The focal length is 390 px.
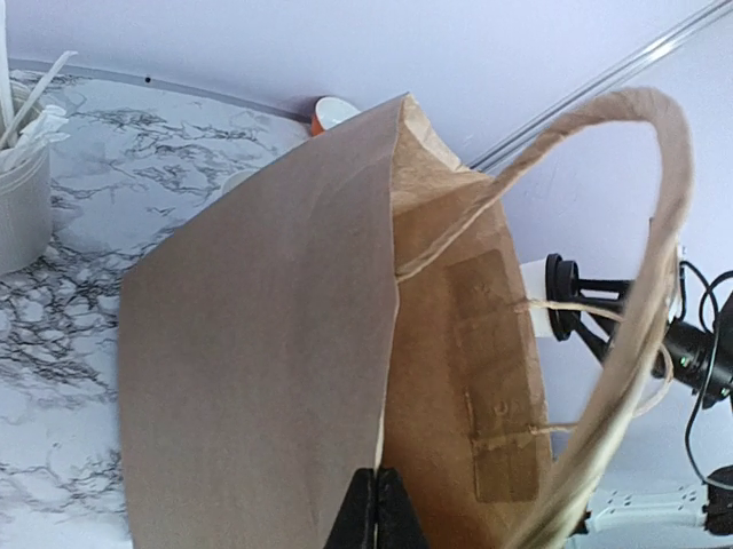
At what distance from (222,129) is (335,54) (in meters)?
0.211

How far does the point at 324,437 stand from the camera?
0.119 meters

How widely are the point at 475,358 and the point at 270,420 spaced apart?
12.0 centimetres

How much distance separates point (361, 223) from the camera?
13.1 cm

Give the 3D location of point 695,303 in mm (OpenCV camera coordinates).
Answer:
(599, 40, 547)

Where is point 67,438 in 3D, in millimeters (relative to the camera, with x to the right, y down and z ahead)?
(-279, 143, 256)

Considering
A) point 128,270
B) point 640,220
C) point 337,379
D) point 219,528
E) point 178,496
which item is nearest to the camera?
point 337,379

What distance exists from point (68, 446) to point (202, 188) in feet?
1.116

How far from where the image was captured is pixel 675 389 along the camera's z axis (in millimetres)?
566

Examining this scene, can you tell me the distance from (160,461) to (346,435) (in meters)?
0.183

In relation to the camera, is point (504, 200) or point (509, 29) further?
point (504, 200)

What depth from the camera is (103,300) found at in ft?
1.076

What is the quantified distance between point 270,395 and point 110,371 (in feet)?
0.897

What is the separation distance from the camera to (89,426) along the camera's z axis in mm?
276

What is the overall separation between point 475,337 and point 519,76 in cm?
65.7

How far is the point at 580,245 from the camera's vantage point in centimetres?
74.0

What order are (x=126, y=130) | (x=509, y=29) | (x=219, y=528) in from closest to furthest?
1. (x=219, y=528)
2. (x=126, y=130)
3. (x=509, y=29)

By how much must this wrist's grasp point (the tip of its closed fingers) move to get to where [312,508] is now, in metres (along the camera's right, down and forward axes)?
(-0.022, 0.024, 0.023)

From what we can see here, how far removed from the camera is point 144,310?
27.3cm

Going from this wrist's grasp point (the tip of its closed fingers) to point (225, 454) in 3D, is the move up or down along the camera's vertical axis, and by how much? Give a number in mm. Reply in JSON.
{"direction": "down", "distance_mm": 28}

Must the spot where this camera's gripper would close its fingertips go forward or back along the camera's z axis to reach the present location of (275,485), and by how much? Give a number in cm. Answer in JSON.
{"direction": "forward", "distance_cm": 3.9}

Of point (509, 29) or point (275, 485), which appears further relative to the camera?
point (509, 29)

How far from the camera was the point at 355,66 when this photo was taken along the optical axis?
571mm

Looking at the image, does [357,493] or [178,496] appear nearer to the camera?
[357,493]

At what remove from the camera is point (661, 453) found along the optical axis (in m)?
0.567

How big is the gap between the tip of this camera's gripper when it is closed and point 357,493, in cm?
1.6

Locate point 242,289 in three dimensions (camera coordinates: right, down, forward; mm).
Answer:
(-62, 4, 175)
